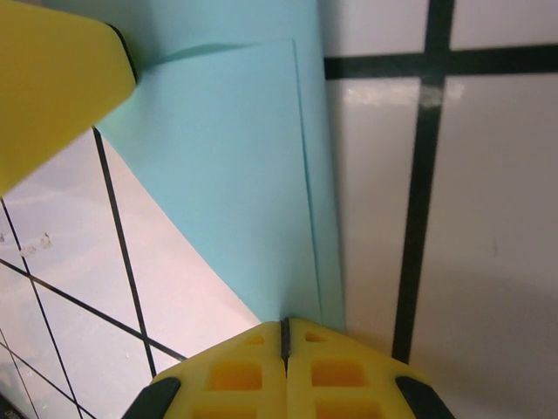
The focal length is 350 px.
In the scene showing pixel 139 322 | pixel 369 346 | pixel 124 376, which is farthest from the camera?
pixel 124 376

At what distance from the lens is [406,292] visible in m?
0.072

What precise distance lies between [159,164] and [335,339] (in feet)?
0.216

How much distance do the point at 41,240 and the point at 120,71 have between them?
129 millimetres

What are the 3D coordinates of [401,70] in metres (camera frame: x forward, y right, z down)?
(0.058, 0.021, -0.024)

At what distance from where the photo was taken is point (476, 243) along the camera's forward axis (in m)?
0.061

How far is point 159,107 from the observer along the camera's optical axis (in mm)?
89

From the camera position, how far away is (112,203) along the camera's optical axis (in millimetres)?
120

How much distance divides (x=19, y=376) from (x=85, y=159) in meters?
0.281

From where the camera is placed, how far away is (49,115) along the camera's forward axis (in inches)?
2.42

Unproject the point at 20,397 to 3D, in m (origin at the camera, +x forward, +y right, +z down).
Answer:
(0.321, -0.242, 0.173)

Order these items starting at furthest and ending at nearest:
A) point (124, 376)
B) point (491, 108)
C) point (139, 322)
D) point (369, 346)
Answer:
1. point (124, 376)
2. point (139, 322)
3. point (369, 346)
4. point (491, 108)

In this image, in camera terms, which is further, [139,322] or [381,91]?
[139,322]

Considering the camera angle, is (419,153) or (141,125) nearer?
(419,153)

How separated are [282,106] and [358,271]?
0.128 feet

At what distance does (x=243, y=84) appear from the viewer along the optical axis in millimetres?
73

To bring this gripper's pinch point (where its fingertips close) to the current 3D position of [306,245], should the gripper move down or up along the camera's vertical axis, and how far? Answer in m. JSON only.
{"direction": "up", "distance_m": 0.027}

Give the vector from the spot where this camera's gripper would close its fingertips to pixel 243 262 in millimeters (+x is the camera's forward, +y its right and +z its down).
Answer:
(0, -12, -21)

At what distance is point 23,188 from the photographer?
15.6cm

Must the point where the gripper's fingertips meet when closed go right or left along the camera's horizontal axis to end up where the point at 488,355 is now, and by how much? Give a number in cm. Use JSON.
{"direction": "right", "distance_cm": 3.9}

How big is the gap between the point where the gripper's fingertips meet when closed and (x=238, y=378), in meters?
0.024

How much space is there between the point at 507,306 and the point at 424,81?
43 mm

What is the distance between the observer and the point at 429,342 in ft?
0.240

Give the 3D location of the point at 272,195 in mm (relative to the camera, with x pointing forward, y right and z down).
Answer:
(80, -1, -4)

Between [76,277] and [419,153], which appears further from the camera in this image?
[76,277]

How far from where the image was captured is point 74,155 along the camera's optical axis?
0.403ft

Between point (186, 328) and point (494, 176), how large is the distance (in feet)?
0.350
